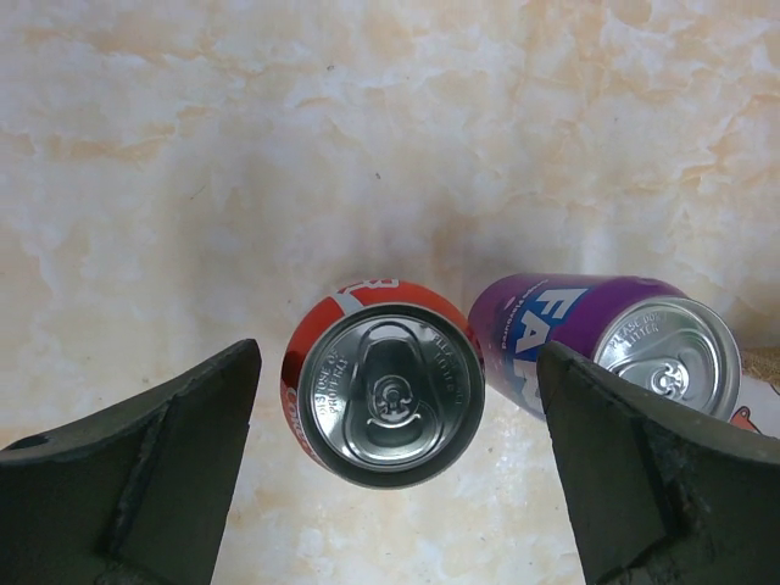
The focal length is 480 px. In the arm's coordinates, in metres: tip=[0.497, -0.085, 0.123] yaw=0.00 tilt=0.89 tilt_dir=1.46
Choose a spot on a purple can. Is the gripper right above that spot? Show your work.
Purple can: pixel (638, 326)
Where the gripper would land: (399, 354)
Error right in the picture ≈ 0.074 m
Error up in the picture ≈ 0.009 m
Picture right, in the arm's axes = (cos(yaw), sin(yaw)) = (cos(0.00), sin(0.00)) = (1.000, 0.000)
Picture up, in the arm's axes = (-sin(yaw), cos(yaw)) = (0.000, 1.000)
Move = error right · picture right + error up · picture up = 0.074 · (1.000, 0.000) + 0.009 · (0.000, 1.000) = (0.074, 0.009) m
New position = tip + move = (0.497, -0.085) + (0.074, 0.009) = (0.571, -0.076) m
Distance to move = √(0.074² + 0.009²) = 0.075 m
Lined up (within 0.02 m)? 0.075 ≥ 0.02, so no
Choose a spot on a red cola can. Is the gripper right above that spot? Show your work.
Red cola can: pixel (383, 380)
Where the gripper would land: (399, 354)
Error right in the picture ≈ -0.006 m
Error up in the picture ≈ -0.006 m
Picture right, in the arm's axes = (cos(yaw), sin(yaw)) = (cos(0.00), sin(0.00)) = (1.000, 0.000)
Picture up, in the arm's axes = (-sin(yaw), cos(yaw)) = (0.000, 1.000)
Move = error right · picture right + error up · picture up = -0.006 · (1.000, 0.000) + (-0.006) · (0.000, 1.000) = (-0.006, -0.006) m
New position = tip + move = (0.497, -0.085) + (-0.006, -0.006) = (0.491, -0.091) m
Distance to move = √((-0.006)² + (-0.006)²) = 0.008 m
Lined up (within 0.02 m)? 0.008 < 0.02, so yes
